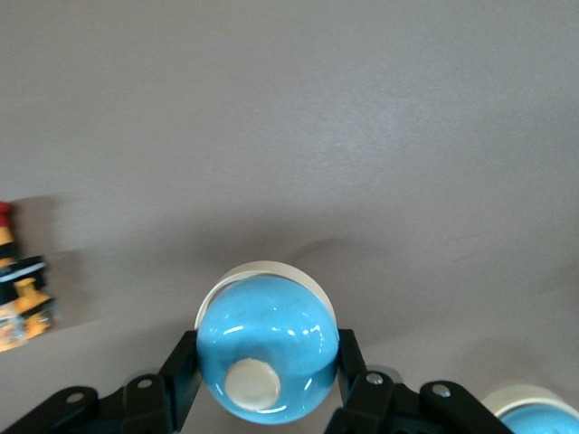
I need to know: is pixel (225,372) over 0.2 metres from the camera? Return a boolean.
false
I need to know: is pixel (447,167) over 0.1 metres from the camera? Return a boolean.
true
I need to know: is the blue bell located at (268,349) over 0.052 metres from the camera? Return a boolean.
true
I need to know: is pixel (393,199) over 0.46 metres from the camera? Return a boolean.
false
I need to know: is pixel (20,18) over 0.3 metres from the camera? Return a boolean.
false
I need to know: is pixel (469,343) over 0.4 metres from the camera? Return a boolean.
false
